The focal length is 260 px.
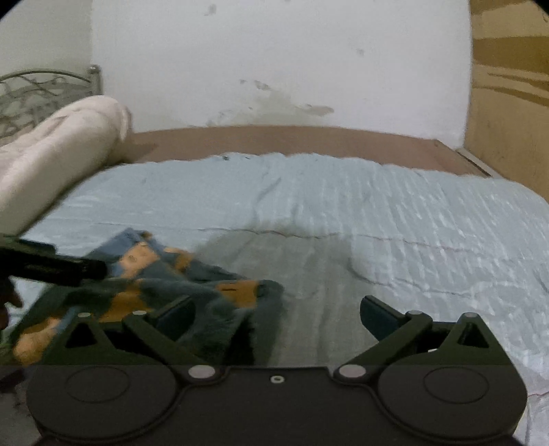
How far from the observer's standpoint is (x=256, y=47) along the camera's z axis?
102.8 centimetres

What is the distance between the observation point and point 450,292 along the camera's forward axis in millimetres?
202

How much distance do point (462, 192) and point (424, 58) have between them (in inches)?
39.13

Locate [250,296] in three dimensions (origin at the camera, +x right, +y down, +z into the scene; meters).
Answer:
(-0.021, 0.046, 0.191)

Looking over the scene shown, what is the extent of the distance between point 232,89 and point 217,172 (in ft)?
3.148

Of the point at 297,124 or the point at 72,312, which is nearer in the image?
the point at 72,312

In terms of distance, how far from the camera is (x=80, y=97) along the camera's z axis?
1099 millimetres

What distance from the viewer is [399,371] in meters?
0.051

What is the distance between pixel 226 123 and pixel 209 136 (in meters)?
0.293

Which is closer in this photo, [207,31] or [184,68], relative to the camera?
[207,31]

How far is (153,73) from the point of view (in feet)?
3.817

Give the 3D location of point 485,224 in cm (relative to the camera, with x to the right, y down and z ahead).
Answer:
(31.5, -1.6, 29.6)

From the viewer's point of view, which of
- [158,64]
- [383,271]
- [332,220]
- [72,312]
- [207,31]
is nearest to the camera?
[72,312]

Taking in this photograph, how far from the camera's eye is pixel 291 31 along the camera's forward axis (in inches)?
37.32

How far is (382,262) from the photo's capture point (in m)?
0.244

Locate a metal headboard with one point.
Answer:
(38, 93)

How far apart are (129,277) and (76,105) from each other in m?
0.835

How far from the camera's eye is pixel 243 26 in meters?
0.964
